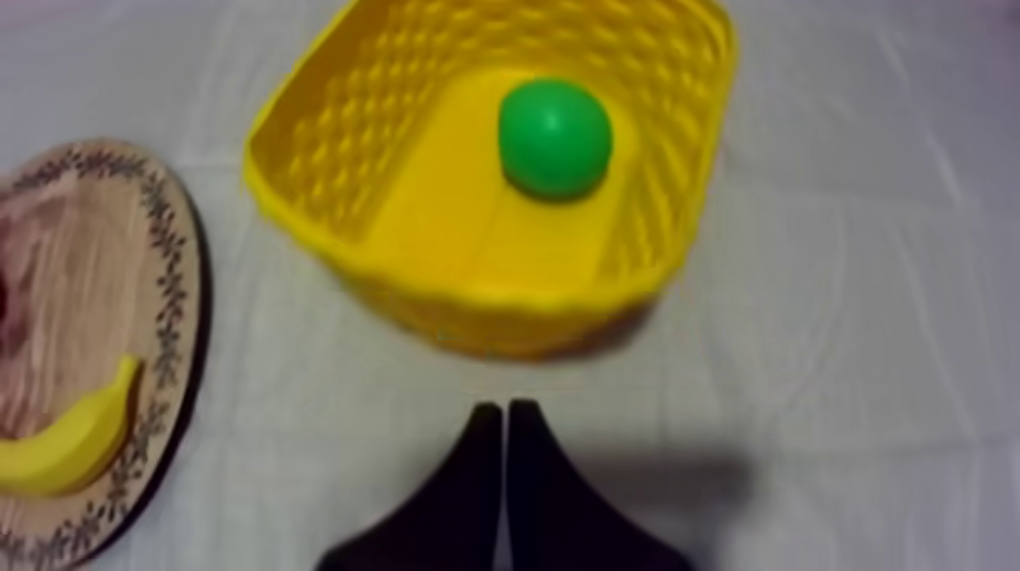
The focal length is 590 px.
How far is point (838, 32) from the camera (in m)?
0.40
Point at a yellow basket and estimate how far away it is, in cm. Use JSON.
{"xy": [454, 289], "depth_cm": 18.6}
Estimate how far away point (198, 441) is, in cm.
26.5
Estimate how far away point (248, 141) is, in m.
0.21
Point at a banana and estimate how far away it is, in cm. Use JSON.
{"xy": [70, 442], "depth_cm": 22.2}
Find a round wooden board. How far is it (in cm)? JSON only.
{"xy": [175, 274], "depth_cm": 28.8}
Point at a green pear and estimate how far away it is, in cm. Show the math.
Position in the image: (557, 135)
Opposite edges: (555, 79), (555, 201)
Size in pixels = 201 - 79 = 122 px
Real size ≈ 6.5 cm
Depth = focal length × real size / size in pixels = 590 × 6.5 / 122 = 31.4 cm
